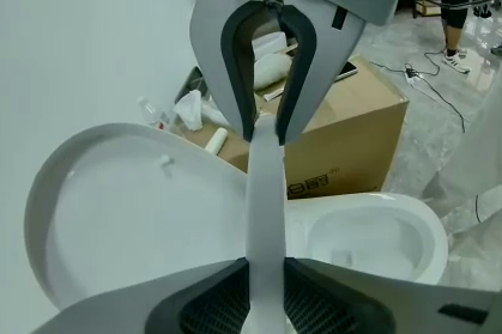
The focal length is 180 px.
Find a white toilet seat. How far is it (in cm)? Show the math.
Pixel: (265, 225)
Edges: (246, 245), (286, 243)
Apparent size = sqrt((286 - 246)^2 + (245 - 243)^2) = 40 px
Real size: about 2.5 cm
Distance from the camera = focal length * real size / apparent size = 180 * 2.5 / 40 = 11.2 cm
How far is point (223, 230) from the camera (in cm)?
41.1
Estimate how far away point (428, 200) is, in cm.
73.9
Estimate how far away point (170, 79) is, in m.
0.724
